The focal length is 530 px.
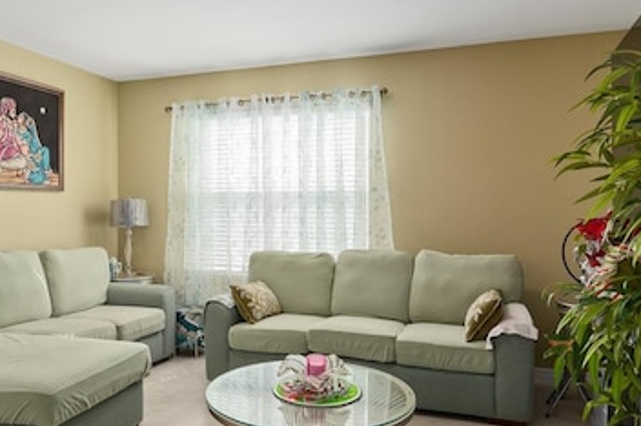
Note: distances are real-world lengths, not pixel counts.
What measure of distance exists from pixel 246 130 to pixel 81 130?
5.01ft

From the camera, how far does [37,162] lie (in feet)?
13.8

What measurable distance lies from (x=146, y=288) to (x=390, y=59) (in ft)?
9.19

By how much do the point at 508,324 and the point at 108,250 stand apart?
3748 millimetres

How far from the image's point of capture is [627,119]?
1.26m

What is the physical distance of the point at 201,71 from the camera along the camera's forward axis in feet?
15.9

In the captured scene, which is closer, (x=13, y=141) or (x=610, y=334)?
(x=610, y=334)

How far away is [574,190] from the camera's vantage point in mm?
4016

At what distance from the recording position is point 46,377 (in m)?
2.34

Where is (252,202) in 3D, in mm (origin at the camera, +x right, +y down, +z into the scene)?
(-619, -87, 4664)

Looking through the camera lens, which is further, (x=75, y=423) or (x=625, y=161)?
(x=75, y=423)

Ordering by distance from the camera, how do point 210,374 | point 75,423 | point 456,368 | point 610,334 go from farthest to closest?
point 210,374, point 456,368, point 75,423, point 610,334

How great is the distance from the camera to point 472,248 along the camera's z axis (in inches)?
167

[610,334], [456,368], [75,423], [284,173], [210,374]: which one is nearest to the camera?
[610,334]

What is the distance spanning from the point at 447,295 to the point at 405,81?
1.76m

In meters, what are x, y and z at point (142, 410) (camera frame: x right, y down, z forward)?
(-1.05, 1.16, 3.03)

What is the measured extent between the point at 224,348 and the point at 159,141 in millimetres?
2245

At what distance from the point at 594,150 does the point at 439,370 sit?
1.98 meters

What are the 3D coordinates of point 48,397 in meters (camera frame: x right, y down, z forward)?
(-1.20, 0.81, 2.24)

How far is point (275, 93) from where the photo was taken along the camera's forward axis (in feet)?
15.3

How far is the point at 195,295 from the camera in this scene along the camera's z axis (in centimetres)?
479

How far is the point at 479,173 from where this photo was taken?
4.21 meters

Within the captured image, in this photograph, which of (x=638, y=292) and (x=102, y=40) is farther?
(x=102, y=40)
